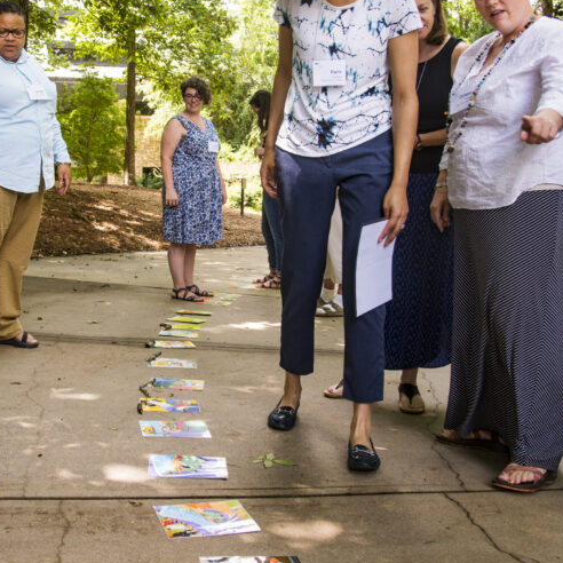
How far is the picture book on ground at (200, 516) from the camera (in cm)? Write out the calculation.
Edge pixels: (160, 523), (250, 515)
Physical size ≈ 28.8 cm
Apparent size = √((250 - 160)² + (523 - 515)²) = 90 px
Focal length ≈ 810 px
Depth = focal length × physical size / apparent size = 810 × 28.8 / 90 = 259.2 cm
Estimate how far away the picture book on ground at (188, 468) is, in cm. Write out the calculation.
Edge pixels: (147, 465), (227, 468)
Physical size ≈ 29.8 cm
Apparent size = √((227 - 147)² + (468 - 465)²) = 80 px
Depth = focal length × physical size / apparent size = 810 × 29.8 / 80 = 301.7 cm
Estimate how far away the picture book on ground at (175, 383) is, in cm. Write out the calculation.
Edge pixels: (146, 382), (204, 386)
Physical size ≈ 29.3 cm
Apparent size = √((204 - 146)² + (386 - 382)²) = 58 px
Depth = focal length × physical size / apparent size = 810 × 29.3 / 58 = 409.2 cm
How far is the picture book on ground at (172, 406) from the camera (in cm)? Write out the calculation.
Edge pixels: (138, 405), (199, 405)
Physical size ≈ 28.4 cm
Apparent size = 199 - 138 = 61 px
Depth = focal length × physical size / apparent size = 810 × 28.4 / 61 = 377.1 cm
